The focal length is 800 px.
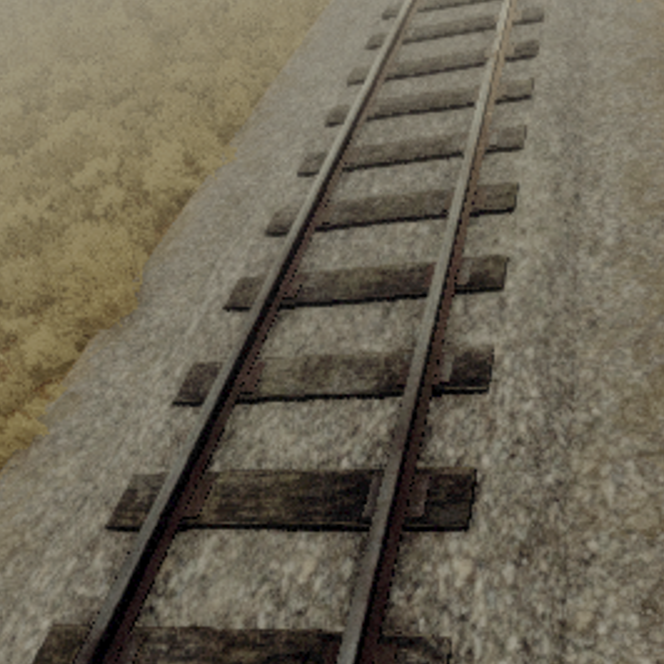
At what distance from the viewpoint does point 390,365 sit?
6.01 meters

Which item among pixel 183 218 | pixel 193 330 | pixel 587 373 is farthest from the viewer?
pixel 183 218

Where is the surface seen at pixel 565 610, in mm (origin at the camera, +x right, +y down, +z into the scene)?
(1307, 1511, 4429)

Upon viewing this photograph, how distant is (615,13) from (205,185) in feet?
18.9

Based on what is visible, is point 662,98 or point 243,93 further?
point 243,93

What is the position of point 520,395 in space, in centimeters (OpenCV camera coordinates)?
(133, 42, 546)

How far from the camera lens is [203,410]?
19.9 ft

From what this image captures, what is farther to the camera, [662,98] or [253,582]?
[662,98]

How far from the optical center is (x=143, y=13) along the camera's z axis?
56.0 feet

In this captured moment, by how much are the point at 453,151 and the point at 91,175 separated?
16.7 ft

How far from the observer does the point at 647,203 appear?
674 cm

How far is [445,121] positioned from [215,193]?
9.12 feet

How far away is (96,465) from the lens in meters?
6.61

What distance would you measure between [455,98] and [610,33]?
2416 mm

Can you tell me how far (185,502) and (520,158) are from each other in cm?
444

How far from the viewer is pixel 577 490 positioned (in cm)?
493

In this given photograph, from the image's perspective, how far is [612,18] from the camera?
9.70 metres

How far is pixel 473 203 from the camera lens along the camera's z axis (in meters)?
7.20

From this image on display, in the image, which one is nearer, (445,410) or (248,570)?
(248,570)

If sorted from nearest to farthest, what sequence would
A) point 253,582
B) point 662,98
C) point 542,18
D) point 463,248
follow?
1. point 253,582
2. point 463,248
3. point 662,98
4. point 542,18

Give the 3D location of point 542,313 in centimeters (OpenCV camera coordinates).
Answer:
(165, -16, 601)

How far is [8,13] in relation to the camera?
1972 cm

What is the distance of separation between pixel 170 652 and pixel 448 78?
7.07 m
